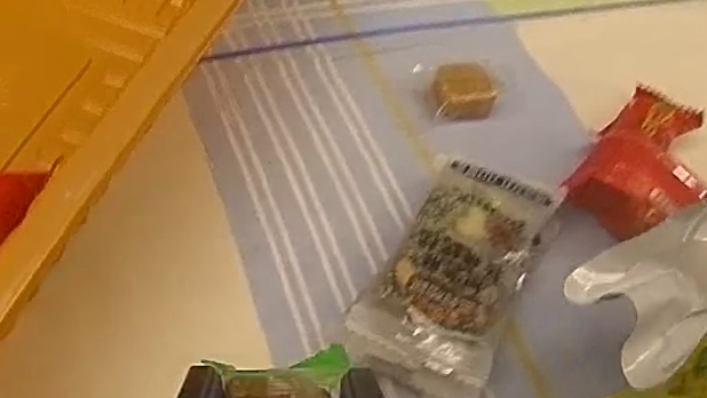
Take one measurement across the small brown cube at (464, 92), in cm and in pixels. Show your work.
Real size ≈ 2.9 cm
Edge pixels: (425, 92), (501, 92)
Apparent size = 501 - 425 = 76 px
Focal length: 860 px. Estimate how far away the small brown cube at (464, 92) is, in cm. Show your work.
Distance from the camera = focal length * real size / apparent size = 860 * 2.9 / 76 = 32.8 cm
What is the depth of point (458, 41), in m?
0.348
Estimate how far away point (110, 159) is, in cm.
20.4
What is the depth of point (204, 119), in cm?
30.6
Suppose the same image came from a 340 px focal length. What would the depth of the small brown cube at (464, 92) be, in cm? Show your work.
Distance from the camera = focal length * real size / apparent size = 340 * 2.9 / 76 = 13.0 cm
